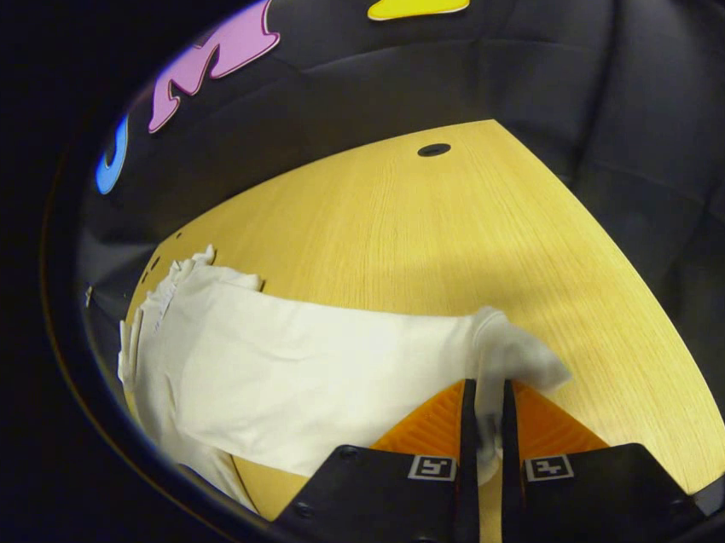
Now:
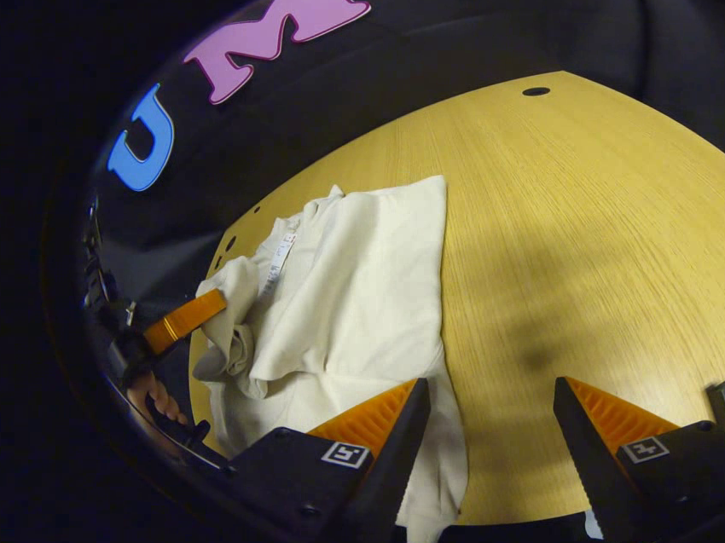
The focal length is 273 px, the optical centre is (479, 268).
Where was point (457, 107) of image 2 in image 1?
[347, 163]
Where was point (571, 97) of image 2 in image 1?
[463, 160]
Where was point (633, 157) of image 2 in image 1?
[464, 276]
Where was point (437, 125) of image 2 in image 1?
[313, 186]
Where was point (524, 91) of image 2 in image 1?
[422, 148]
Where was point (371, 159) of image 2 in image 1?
[249, 217]
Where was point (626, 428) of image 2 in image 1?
on the gripper
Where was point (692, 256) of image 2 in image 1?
hidden
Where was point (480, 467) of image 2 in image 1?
out of view
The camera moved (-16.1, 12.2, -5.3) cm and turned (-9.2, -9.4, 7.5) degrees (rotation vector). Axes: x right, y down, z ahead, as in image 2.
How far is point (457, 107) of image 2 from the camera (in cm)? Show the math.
In image 1: (347, 163)
Lens distortion: too large to triangulate
Estimated depth ≈ 48.2 cm
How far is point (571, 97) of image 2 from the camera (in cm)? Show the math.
In image 1: (463, 160)
Lens distortion: too large to triangulate
Estimated depth ≈ 38.7 cm
